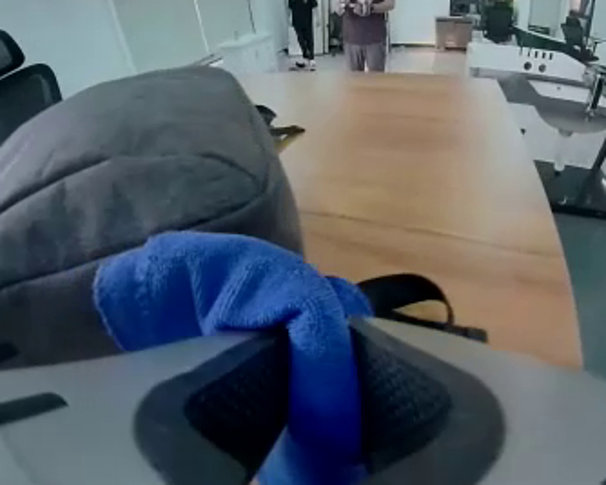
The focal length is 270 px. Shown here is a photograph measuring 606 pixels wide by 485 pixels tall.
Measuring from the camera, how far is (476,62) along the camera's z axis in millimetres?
2642

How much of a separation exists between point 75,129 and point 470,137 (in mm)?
433

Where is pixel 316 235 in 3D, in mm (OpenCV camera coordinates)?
(13, -7, 261)

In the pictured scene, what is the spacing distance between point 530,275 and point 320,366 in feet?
0.64

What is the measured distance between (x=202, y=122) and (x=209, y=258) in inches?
3.18

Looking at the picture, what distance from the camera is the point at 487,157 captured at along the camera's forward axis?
291 mm

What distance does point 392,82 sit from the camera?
513 mm

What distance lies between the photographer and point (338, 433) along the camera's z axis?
9.9 centimetres

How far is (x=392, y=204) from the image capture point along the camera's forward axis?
0.27 metres

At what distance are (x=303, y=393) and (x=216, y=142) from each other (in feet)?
0.38

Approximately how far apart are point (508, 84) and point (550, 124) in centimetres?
28.7

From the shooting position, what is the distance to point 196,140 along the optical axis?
0.409ft

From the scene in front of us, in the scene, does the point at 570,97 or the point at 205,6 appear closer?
the point at 570,97

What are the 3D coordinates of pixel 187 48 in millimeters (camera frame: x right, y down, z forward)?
(-2061, -3230, 3787)

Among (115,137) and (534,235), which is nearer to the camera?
(115,137)

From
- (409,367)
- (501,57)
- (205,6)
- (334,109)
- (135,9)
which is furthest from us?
(205,6)

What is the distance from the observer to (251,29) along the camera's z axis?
15.914 feet

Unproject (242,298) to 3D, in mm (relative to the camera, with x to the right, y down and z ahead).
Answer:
(-23, 22, 105)

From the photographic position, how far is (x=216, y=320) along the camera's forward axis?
0.10m

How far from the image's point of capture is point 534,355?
150 millimetres

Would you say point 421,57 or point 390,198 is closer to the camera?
point 390,198

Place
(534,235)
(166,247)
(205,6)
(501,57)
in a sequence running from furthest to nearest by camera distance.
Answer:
(205,6)
(501,57)
(534,235)
(166,247)

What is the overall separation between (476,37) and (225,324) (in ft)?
20.59
